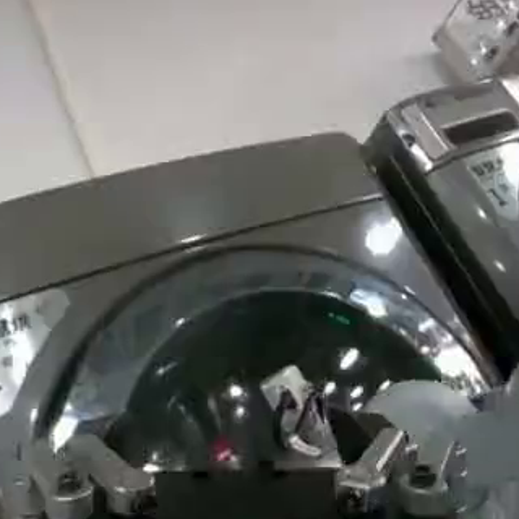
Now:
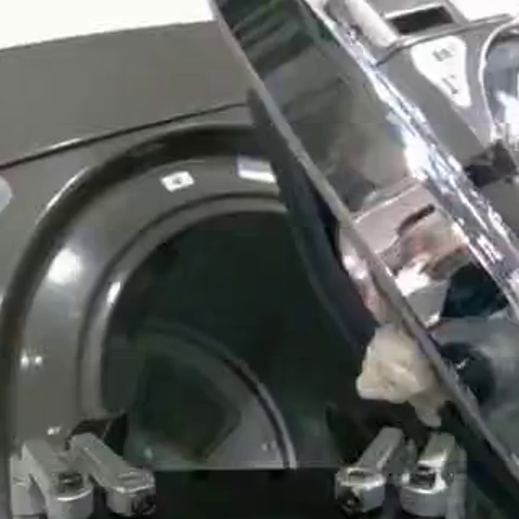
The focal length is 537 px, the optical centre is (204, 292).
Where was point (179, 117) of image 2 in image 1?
[216, 235]
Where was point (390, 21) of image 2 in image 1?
[444, 129]
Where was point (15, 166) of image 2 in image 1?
[76, 280]
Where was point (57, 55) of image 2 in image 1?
[122, 185]
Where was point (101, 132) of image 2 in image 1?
[147, 251]
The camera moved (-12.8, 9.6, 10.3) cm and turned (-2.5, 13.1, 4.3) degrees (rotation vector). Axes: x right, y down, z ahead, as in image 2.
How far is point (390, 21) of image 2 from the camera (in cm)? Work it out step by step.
Same point in image 1: (444, 129)
Lens distortion: small
Corrected for the turn = (444, 129) rotated by (2.5, -13.1, -4.3) degrees = (298, 103)
Parallax in x = 298 − 390 = -92 px
Pixels from centre = 298 − 204 = 94 px
Depth = (focal length × move right − pixels from centre × move ahead) ÷ parallax = (537 × (-12.8) − 94 × 10.3) ÷ (-92) = (-6873.6 − 968.2) ÷ (-92) = -7841.8 ÷ (-92) = 85.2 cm
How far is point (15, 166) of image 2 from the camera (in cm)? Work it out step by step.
Same point in image 1: (76, 280)
Lens distortion: small
Corrected for the turn = (76, 280) rotated by (2.5, -13.1, -4.3) degrees = (-66, 270)
Parallax in y = 270 − 166 = 104 px
Pixels from centre = 270 − 292 = -22 px
Depth = (focal length × move down − pixels from centre × move ahead) ÷ parallax = (537 × 9.6 − (-22) × 10.3) ÷ 104 = (5155.2 − (-226.6)) ÷ 104 = 5381.8 ÷ 104 = 51.7 cm
